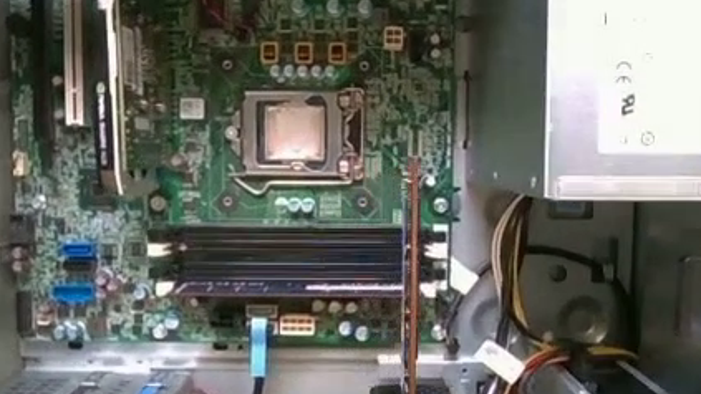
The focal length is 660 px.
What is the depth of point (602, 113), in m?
0.22
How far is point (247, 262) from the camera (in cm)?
36.1
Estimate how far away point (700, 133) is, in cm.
22.3
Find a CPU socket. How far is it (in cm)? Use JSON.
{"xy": [290, 136], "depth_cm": 35.7}
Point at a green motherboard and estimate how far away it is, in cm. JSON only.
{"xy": [285, 57], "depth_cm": 35.8}
